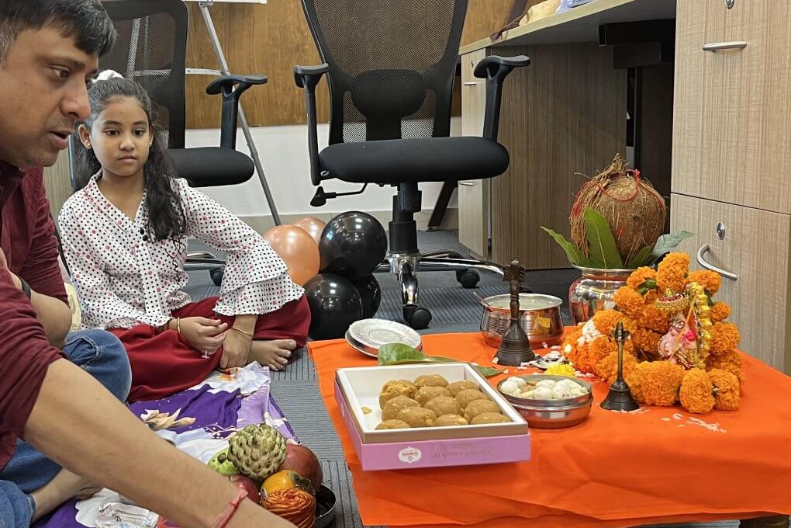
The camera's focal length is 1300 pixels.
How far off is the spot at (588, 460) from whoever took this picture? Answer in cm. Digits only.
153.7
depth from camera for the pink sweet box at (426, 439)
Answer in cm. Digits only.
151.9
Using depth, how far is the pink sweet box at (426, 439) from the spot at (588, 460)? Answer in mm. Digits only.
197
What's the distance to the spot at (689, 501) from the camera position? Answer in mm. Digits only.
1537
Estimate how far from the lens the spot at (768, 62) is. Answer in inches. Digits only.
76.1
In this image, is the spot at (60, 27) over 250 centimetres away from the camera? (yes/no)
no
